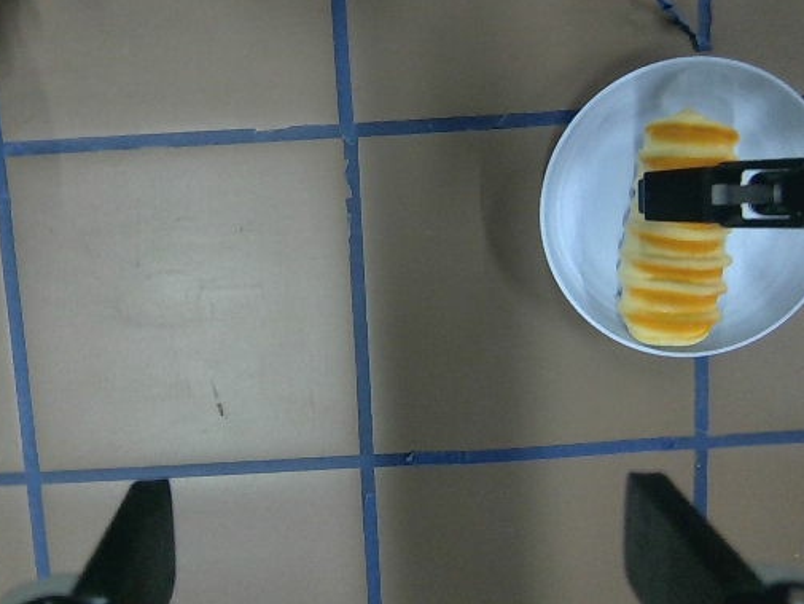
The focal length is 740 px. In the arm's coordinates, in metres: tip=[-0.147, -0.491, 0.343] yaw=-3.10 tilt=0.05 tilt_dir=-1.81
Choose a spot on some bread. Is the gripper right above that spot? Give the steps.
Bread: pixel (674, 263)
Spot straight below the gripper: (352, 275)
Error right in the image: about 0.204 m
Error up in the image: about 0.010 m
Image right, in the arm's axes = (cos(yaw), sin(yaw)) = (cos(-3.10), sin(-3.10)) = (-0.999, -0.042)
Image up, in the arm's axes = (-sin(yaw), cos(yaw)) = (0.042, -0.999)
Move = error right * image right + error up * image up = 0.204 * (-0.999, -0.042) + 0.010 * (0.042, -0.999) = (-0.203, -0.019) m
Goal = tip + move = (-0.147, -0.491) + (-0.203, -0.019) = (-0.350, -0.510) m
Distance to move = sqrt((-0.203)^2 + (-0.019)^2) = 0.204 m
Lined up (within 0.02 m)? 0.204 >= 0.02, so no
